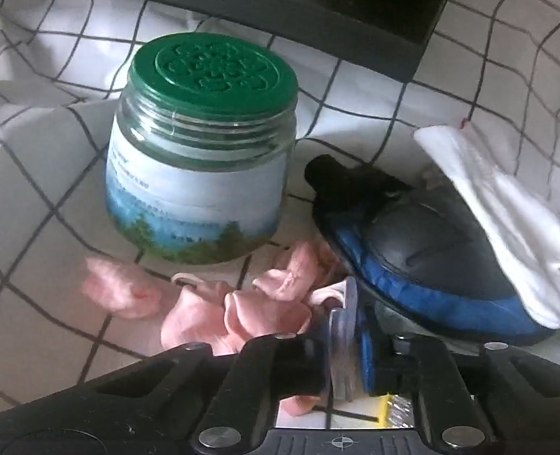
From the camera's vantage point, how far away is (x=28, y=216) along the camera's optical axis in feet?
0.474

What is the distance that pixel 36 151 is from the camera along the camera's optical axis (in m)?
0.149

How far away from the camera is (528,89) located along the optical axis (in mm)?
242

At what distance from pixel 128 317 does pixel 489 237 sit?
0.501ft

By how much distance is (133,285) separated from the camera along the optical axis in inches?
6.22

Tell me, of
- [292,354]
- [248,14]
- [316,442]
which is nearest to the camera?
[316,442]

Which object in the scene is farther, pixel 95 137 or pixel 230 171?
pixel 95 137

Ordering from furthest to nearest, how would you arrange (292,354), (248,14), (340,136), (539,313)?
(340,136), (248,14), (539,313), (292,354)

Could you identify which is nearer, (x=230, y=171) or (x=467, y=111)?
(x=230, y=171)

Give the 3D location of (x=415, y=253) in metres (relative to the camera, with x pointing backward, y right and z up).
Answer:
(-0.159, 0.054, -0.010)

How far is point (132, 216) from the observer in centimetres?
15.2

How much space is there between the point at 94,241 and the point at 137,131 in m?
0.060

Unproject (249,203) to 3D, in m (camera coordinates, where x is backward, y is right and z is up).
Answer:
(-0.152, -0.011, 0.009)

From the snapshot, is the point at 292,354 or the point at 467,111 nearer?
the point at 292,354

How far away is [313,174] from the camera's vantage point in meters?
0.209

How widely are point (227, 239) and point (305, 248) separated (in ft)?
0.125

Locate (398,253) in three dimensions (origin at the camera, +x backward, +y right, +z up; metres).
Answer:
(-0.161, 0.047, -0.011)

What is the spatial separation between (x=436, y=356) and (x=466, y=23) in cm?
24.3

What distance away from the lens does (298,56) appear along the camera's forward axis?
0.250 metres

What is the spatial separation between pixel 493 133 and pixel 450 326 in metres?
0.153

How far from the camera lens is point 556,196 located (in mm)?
263

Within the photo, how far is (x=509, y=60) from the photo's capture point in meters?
0.237

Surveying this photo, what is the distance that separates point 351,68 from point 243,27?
0.075 m
